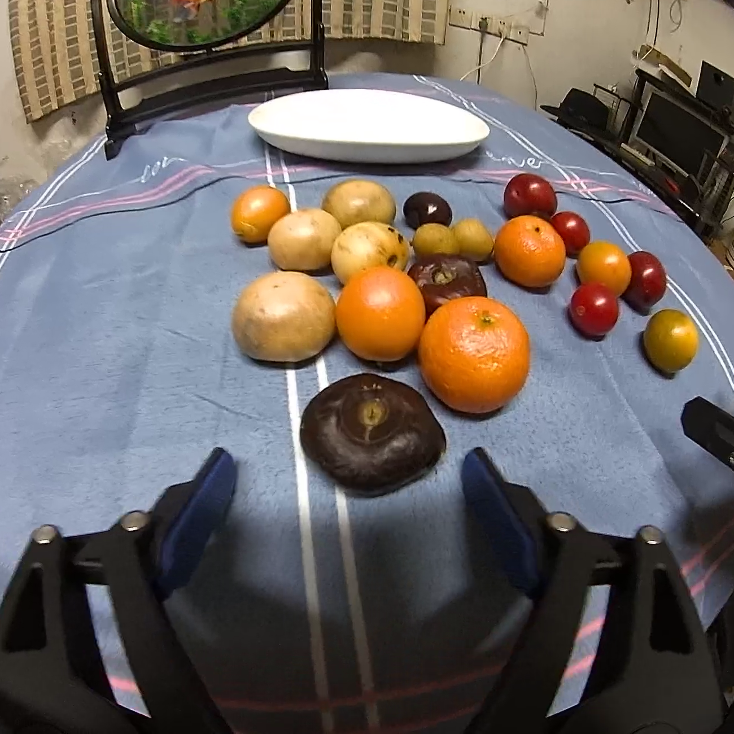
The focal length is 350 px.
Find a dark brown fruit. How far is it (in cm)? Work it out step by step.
Location: (370, 432)
Edges: (319, 467), (424, 400)
Apparent size = √((424 − 319)² + (467 − 400)²) = 125 px
True size ≈ 4.3 cm
Distance from the camera = focal length × true size / apparent size = 350 × 4.3 / 125 = 12.0 cm
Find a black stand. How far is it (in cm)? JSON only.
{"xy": [122, 123], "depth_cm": 37.6}
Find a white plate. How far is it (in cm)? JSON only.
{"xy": [354, 126], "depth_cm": 33.6}
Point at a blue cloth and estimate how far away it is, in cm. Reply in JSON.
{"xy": [82, 373], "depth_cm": 14.4}
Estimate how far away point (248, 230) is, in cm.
18.9
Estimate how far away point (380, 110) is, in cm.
36.6
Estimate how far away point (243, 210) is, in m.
0.186
